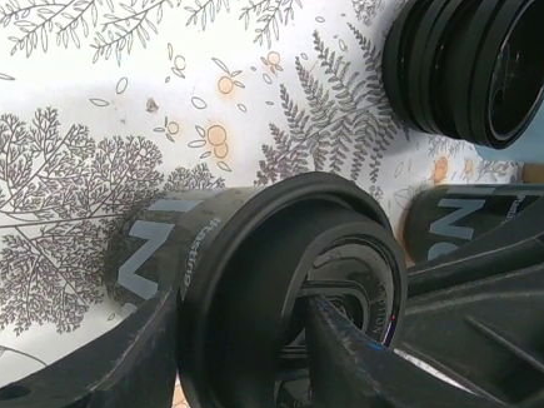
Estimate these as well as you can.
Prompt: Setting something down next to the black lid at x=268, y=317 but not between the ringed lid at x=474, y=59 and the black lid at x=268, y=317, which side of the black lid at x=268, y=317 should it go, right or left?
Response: left

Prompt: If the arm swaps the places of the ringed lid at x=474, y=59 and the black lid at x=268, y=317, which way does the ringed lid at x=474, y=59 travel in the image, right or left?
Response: left

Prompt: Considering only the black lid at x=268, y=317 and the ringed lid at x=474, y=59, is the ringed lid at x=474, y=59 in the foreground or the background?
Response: the background

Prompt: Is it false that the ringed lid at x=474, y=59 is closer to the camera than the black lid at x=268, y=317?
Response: yes

